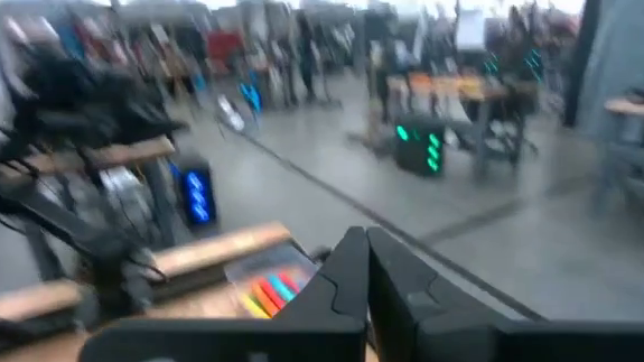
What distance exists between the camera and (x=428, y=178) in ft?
12.429

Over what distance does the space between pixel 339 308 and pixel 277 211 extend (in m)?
2.934

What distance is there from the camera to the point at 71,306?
0.681m

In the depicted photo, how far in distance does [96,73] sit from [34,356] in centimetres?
47.3

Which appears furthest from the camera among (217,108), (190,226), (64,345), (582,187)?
(217,108)

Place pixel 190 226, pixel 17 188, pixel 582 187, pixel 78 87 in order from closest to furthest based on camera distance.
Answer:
pixel 78 87
pixel 17 188
pixel 190 226
pixel 582 187

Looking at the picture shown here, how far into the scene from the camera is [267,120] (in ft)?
17.098

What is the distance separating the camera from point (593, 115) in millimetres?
3714

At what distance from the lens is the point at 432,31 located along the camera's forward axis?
12.391 ft

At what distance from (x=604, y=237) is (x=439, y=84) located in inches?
71.28

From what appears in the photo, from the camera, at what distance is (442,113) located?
12.634 ft

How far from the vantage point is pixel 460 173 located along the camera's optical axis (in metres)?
3.958

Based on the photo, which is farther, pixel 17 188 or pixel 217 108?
pixel 217 108

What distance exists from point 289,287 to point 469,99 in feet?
11.271

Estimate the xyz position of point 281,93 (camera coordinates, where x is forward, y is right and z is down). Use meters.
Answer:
(5.169, -0.571, -1.240)

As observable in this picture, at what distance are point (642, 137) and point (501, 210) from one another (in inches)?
42.66

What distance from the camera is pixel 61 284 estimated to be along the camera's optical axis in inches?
30.41

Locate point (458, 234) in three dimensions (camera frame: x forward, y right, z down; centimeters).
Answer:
(274.4, 104.5, 41.2)

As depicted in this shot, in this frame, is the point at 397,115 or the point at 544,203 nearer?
the point at 544,203

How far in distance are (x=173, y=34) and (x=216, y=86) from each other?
2.595 ft

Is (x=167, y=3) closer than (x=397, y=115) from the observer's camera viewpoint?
No

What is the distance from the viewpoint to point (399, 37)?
3918 mm

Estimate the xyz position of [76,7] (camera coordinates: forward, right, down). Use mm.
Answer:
(3516, -2377, -1683)
